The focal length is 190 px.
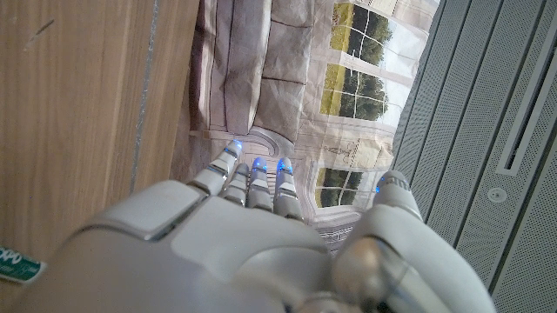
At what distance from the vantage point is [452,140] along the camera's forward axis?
1.262 metres

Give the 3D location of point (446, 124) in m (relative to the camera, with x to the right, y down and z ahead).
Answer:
(1.116, -0.242, 1.309)

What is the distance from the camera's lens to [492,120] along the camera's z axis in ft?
3.560

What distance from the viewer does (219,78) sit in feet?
2.069

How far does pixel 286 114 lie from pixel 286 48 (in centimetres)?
20.0

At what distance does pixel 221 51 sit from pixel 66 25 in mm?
485

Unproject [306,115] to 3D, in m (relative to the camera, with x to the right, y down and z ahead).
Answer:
(0.086, -0.155, 0.671)

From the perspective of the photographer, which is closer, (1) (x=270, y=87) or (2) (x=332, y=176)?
(1) (x=270, y=87)

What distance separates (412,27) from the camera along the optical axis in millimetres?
730

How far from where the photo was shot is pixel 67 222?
0.755ft

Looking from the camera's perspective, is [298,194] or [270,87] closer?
[270,87]

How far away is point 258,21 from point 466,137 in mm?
1361

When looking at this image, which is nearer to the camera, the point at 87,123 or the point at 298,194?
the point at 87,123

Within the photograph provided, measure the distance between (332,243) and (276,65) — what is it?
658mm

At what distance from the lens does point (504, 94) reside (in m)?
1.058

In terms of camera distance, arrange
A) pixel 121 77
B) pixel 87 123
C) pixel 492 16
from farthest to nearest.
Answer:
pixel 492 16 > pixel 121 77 > pixel 87 123

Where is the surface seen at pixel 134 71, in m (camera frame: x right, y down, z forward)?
(-0.231, -0.133, 0.303)

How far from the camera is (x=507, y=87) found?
1.051 m

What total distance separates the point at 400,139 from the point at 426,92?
36.0 centimetres

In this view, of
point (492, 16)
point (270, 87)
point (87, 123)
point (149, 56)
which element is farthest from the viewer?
point (492, 16)

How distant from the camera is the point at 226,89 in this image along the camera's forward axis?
643 mm

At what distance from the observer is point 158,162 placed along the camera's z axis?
494 mm

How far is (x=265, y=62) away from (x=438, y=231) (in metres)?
1.406
